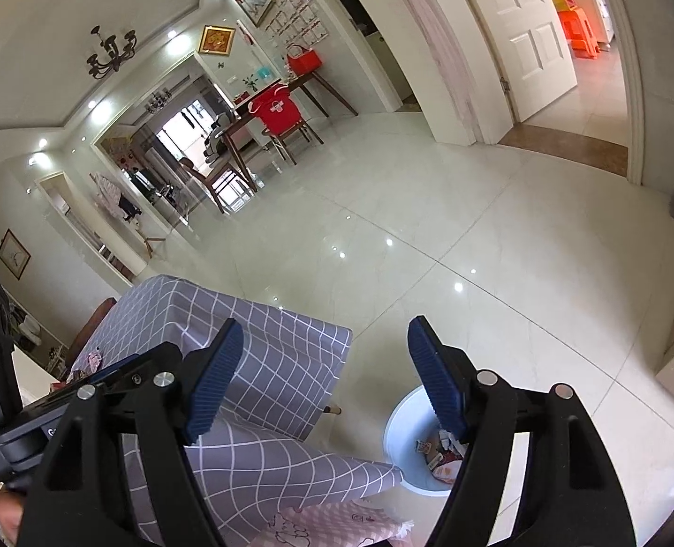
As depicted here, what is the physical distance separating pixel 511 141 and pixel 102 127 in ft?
15.78

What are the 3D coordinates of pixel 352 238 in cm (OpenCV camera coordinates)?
(7.9, -17.2, 141.6)

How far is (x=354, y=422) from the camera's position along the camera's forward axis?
31.91 inches

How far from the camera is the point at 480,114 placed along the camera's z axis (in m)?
1.18

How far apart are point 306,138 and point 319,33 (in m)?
1.24

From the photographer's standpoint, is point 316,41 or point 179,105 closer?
point 316,41

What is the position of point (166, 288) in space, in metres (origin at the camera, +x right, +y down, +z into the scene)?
(-0.249, 0.027, 0.372)

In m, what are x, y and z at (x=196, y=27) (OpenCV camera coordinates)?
(-2.015, -3.524, 2.639)

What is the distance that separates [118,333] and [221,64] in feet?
14.40

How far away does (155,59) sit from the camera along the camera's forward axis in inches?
104.23

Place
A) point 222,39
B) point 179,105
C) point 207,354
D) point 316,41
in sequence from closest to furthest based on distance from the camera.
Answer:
point 207,354 → point 316,41 → point 222,39 → point 179,105

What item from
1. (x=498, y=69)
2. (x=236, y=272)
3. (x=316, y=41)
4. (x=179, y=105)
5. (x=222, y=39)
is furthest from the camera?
(x=179, y=105)

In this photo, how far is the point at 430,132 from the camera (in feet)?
5.61

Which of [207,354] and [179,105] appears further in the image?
[179,105]

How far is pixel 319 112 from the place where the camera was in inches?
131.38

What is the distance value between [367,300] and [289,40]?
3085mm

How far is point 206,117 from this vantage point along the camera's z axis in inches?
154.53

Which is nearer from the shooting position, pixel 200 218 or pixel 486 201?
pixel 486 201

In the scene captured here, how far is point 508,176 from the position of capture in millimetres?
1091

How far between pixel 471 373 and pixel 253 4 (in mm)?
3895

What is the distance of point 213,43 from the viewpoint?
9.519ft

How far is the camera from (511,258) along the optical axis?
0.87 metres

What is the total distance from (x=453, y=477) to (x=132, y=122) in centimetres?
556.3
